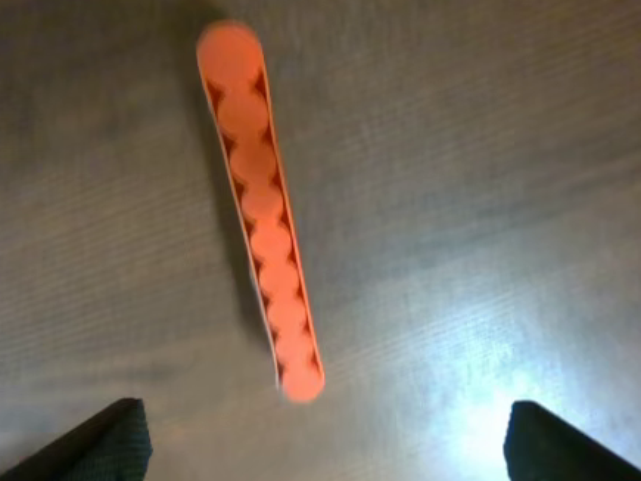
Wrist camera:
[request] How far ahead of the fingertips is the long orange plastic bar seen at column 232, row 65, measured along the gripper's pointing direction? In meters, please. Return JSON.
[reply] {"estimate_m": 0.077}
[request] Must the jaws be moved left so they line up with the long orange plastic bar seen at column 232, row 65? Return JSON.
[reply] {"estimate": true}
